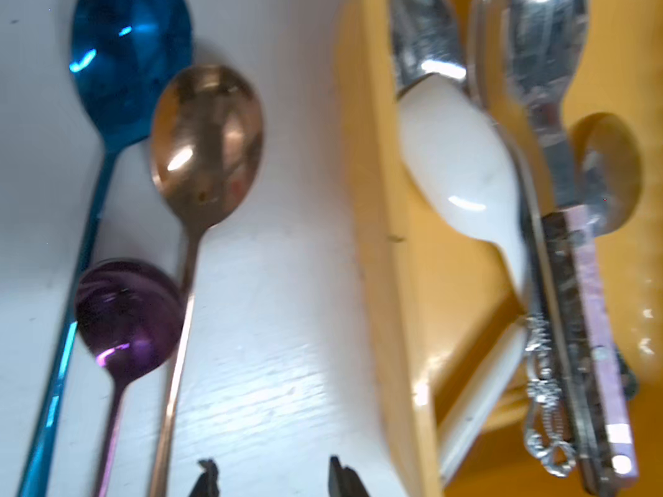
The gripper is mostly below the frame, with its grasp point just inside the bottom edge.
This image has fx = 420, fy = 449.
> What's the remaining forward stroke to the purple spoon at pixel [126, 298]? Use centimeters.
5.6 centimeters.
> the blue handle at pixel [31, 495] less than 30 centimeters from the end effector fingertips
Yep
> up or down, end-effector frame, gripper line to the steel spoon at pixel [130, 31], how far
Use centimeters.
A correction of 8.6 centimeters up.
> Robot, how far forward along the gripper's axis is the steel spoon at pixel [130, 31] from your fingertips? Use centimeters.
About 8.2 centimeters along the axis.
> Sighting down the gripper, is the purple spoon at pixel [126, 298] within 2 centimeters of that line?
Nope
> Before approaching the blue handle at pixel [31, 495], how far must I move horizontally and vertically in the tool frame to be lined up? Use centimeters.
Shift 9.8 centimeters left and 6.9 centimeters down.
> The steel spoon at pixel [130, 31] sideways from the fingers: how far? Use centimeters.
4.5 centimeters left or so.
